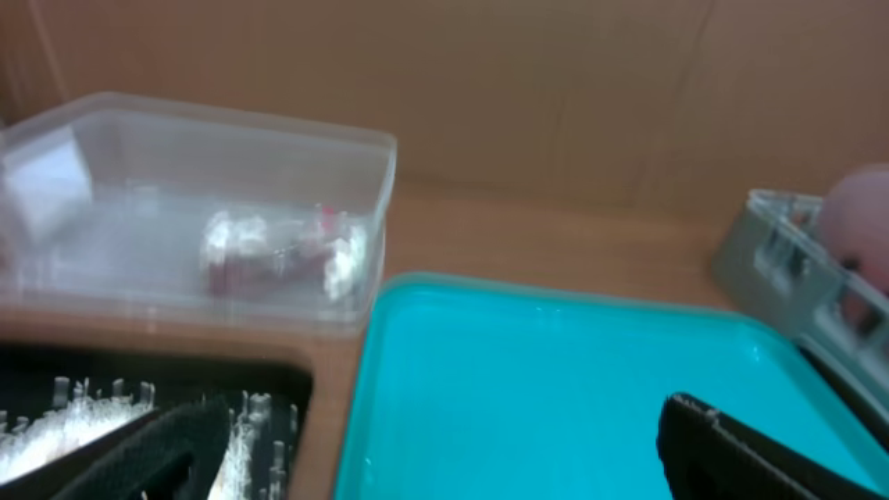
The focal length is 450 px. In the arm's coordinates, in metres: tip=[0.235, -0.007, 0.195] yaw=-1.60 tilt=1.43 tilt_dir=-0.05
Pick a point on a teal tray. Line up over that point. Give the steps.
Teal tray: pixel (520, 379)
Where the gripper would land: below the picture
Offset right in the picture ≈ 0.097 m
Offset up in the picture ≈ 0.185 m
Picture right, in the arm's axes = (cos(yaw), sin(yaw)) = (cos(-1.60), sin(-1.60)) = (-0.029, -1.000)
Picture up, in the arm's axes = (-sin(yaw), cos(yaw)) = (1.000, -0.029)
Move = offset right × picture right + offset up × picture up = 0.097 × (-0.029, -1.000) + 0.185 × (1.000, -0.029) = (0.182, -0.102) m
Goal = tip + move = (0.235, -0.007) + (0.182, -0.102) = (0.417, -0.109) m
Distance to move = √(0.182² + (-0.102)²) = 0.209 m
Lined up before the move (within 0.02 m)? 0.209 ≥ 0.02, so no
